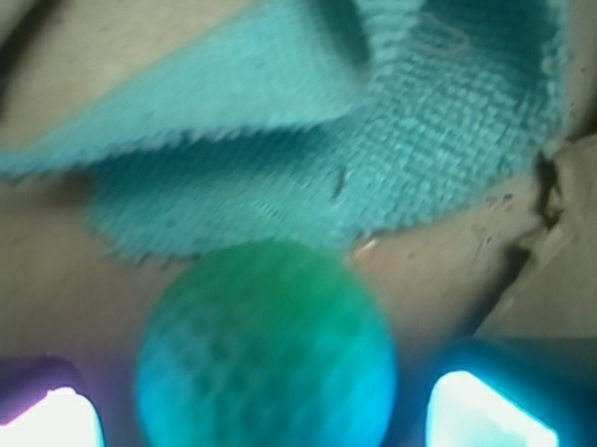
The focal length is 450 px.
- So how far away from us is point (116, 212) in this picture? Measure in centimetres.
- 8.3 cm
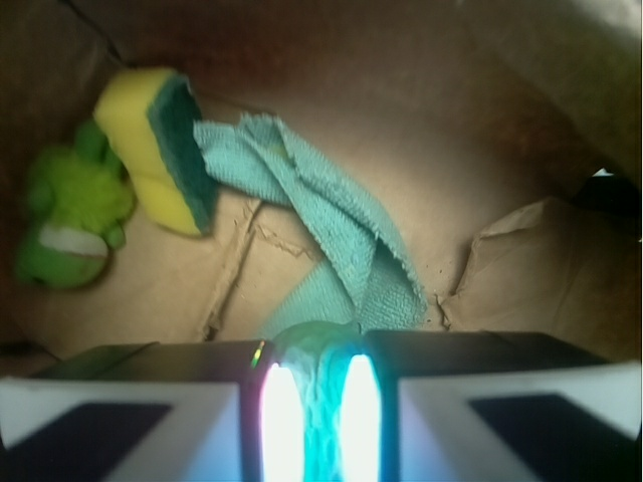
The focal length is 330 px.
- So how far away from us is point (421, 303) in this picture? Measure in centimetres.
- 13.8 cm
